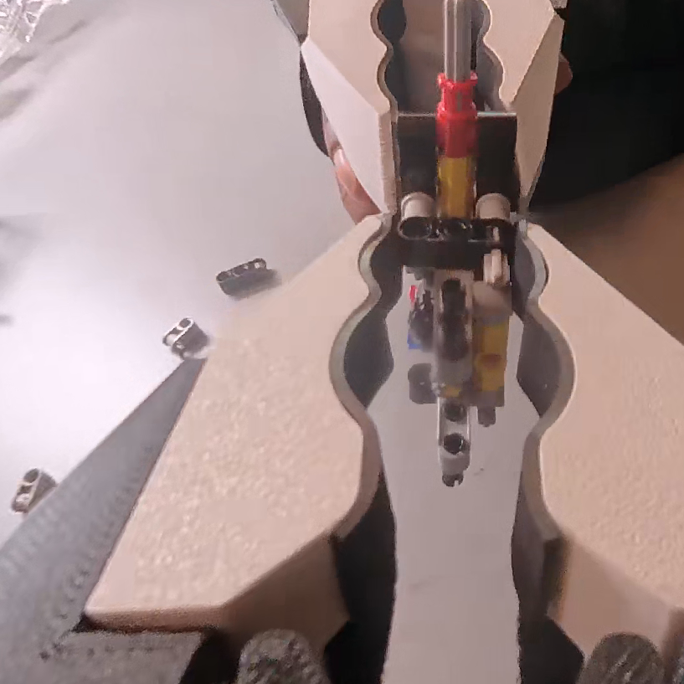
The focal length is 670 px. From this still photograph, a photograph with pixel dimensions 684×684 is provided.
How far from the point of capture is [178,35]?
1.735 ft

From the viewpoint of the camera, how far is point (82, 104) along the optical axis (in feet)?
1.60

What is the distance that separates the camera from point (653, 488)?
0.07m

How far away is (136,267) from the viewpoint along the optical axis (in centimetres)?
35.7

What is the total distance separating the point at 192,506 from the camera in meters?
0.08

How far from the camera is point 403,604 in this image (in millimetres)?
215

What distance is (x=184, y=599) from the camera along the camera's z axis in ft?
0.23

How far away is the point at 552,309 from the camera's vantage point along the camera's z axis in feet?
0.33
